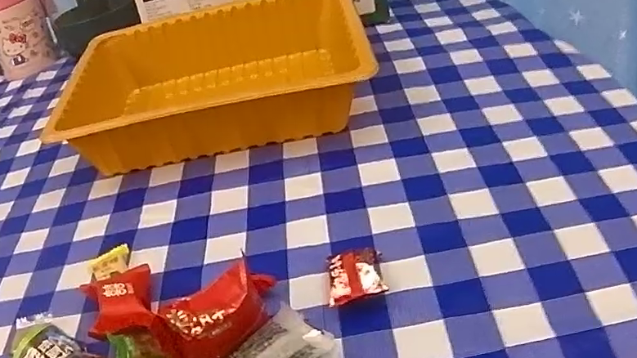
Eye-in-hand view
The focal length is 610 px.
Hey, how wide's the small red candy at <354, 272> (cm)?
Approximately 2.9 cm.
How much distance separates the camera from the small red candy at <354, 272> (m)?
Approximately 0.349 m.
